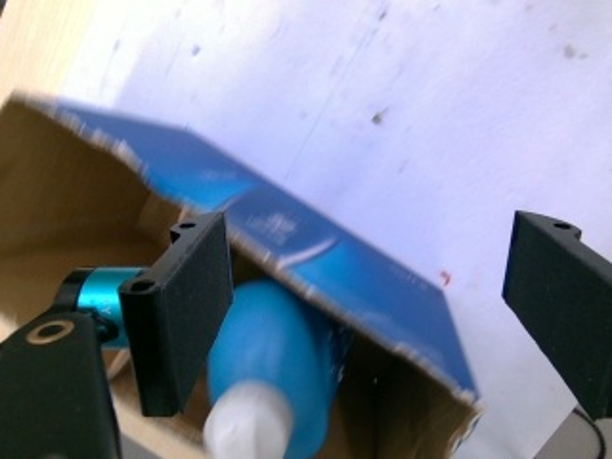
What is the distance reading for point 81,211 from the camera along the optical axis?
0.918ft

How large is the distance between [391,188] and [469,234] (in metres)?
0.071

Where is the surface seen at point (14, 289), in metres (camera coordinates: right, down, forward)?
(-0.151, 0.031, 0.222)

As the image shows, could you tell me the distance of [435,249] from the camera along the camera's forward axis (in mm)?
322

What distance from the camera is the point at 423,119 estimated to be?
0.309 metres

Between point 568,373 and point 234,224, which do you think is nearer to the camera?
point 568,373

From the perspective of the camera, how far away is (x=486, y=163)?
12.01 inches

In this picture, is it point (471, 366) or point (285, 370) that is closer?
point (285, 370)

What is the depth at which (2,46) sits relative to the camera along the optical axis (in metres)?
0.380

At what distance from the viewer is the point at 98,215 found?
301 millimetres

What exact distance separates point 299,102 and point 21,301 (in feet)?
0.730

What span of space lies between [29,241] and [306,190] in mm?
187

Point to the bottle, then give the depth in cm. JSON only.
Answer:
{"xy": [262, 364], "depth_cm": 16.7}

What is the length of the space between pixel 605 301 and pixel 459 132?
26.0cm

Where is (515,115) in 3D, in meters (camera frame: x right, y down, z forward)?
(0.155, -0.084, 0.296)

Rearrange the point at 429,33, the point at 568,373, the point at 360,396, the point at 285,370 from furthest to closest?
the point at 360,396 > the point at 429,33 > the point at 285,370 > the point at 568,373

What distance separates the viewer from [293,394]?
16.7cm

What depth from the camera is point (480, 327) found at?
324mm
